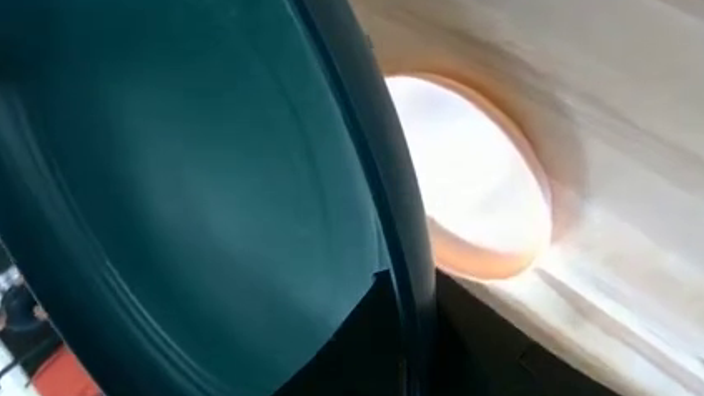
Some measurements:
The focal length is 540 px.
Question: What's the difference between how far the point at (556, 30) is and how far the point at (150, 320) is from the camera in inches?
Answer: 3.8

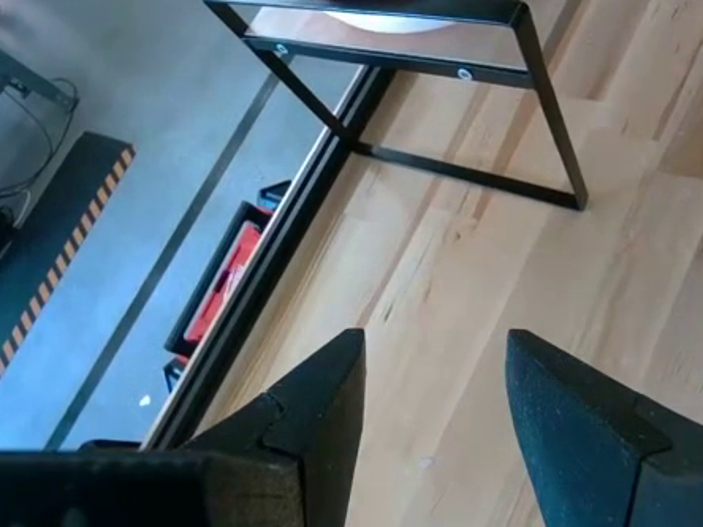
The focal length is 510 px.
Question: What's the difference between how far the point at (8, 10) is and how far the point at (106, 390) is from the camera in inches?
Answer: 79.3

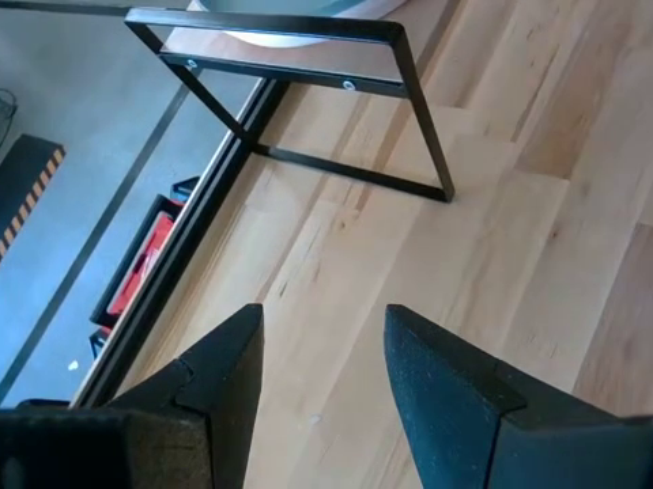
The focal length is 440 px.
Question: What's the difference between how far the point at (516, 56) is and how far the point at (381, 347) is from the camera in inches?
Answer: 2.2

